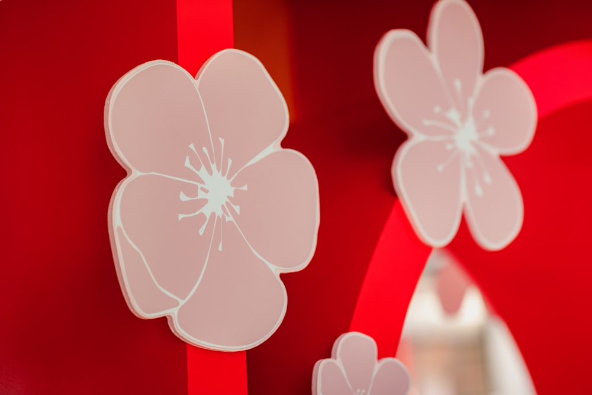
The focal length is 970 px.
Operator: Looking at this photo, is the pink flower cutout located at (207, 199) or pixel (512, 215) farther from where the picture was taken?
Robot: Pixel (512, 215)
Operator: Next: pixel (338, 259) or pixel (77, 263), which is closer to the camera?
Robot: Pixel (77, 263)
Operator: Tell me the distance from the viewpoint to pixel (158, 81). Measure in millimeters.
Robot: 909 millimetres
